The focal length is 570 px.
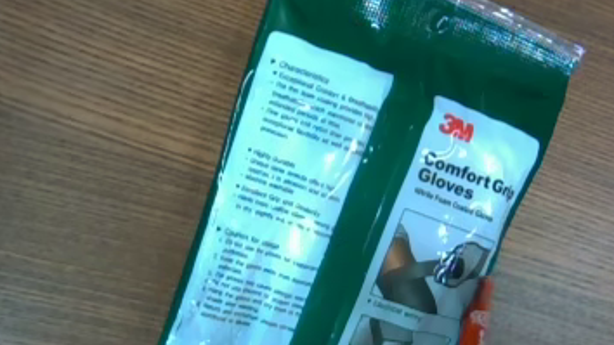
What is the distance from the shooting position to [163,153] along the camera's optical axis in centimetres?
22.8

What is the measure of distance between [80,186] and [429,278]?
0.494ft

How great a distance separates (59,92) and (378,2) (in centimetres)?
13.1

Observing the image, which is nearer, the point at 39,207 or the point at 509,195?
the point at 39,207

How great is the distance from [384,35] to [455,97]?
3.9cm

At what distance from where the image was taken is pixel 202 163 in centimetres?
23.3

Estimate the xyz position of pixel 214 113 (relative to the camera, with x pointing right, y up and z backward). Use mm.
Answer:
(-39, 24, -233)

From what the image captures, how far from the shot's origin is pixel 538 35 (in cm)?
26.2

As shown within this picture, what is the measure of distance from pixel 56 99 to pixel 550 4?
21.4 cm

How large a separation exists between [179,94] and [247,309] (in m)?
0.09

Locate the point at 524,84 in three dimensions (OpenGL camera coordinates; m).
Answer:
(0.091, 0.036, -0.254)

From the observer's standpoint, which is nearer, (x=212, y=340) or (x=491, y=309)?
(x=212, y=340)

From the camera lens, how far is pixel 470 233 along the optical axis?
0.813 ft

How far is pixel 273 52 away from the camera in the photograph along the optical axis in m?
0.22

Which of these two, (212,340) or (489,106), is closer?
(212,340)

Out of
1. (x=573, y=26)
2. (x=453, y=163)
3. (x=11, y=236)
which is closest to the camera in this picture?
(x=11, y=236)

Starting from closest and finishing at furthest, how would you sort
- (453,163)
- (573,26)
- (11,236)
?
(11,236)
(453,163)
(573,26)

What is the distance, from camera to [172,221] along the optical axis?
23.1cm

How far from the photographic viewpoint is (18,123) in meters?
0.21

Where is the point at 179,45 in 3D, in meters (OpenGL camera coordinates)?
(-0.052, 0.050, -0.227)

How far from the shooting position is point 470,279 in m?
0.25

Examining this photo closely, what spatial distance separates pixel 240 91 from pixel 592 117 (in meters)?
0.16

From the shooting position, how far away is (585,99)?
0.28 m
